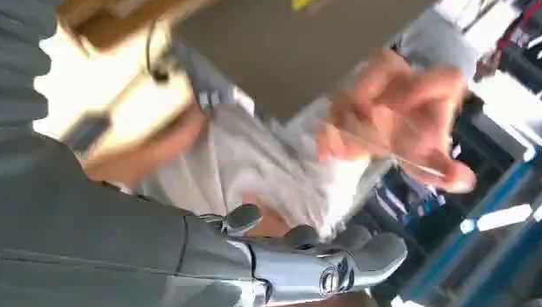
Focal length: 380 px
From where the camera stands, is the spot at pixel column 86, row 141 or the spot at pixel column 353, row 16 closer?
Answer:
the spot at pixel column 353, row 16
What's the depth of the spot at pixel column 262, row 31 in this frame? I need it in centimetres. Spell it out.
Answer:
forty-five centimetres
Tell me the distance from the viewpoint to the spot at pixel column 342, row 56. I need it in centimetres. Spell it out.
Answer:
forty-one centimetres
Depth estimate for the spot at pixel column 257, row 51, please. I need it in centimetres. Spell it out.
Answer:
forty-four centimetres
